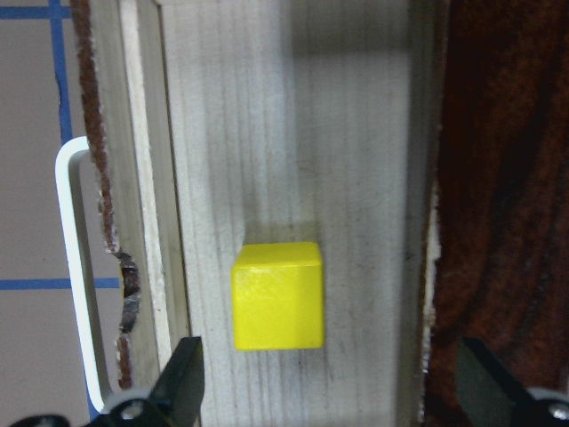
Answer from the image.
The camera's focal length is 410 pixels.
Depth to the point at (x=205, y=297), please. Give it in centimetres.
26.6

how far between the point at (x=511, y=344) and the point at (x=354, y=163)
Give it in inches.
5.0

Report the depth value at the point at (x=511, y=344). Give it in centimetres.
18.6

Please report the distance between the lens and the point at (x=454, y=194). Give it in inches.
6.8

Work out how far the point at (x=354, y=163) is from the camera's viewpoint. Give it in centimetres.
25.1

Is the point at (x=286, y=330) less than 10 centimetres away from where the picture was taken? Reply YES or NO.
NO.

